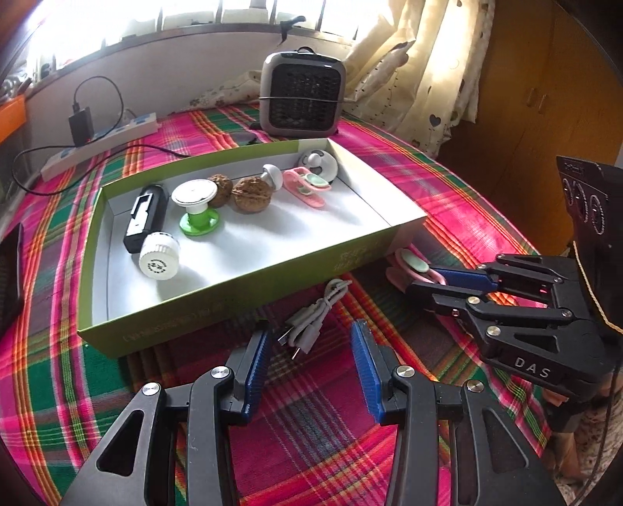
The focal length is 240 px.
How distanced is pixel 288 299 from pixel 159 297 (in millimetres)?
84

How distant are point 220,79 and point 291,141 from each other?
1.335 feet

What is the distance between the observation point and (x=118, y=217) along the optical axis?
16.5 centimetres

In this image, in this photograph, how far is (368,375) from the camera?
81 millimetres

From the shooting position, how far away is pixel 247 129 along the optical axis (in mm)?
331

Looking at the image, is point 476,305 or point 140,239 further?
point 140,239

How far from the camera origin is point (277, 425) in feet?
0.325

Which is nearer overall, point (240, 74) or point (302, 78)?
point (302, 78)

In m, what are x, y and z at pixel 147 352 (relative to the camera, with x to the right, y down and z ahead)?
(-0.094, 0.050, 0.108)

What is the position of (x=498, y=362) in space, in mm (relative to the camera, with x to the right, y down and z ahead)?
(92, 48, 84)

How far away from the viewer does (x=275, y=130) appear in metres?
0.301

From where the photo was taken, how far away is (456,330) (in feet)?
0.493

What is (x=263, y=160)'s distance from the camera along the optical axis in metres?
0.223

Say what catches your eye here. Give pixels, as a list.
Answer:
- cable (311, 315)

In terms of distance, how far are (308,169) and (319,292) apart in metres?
0.133

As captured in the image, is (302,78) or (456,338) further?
(302,78)

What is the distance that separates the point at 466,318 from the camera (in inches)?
4.52

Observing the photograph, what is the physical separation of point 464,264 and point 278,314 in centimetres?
18.0
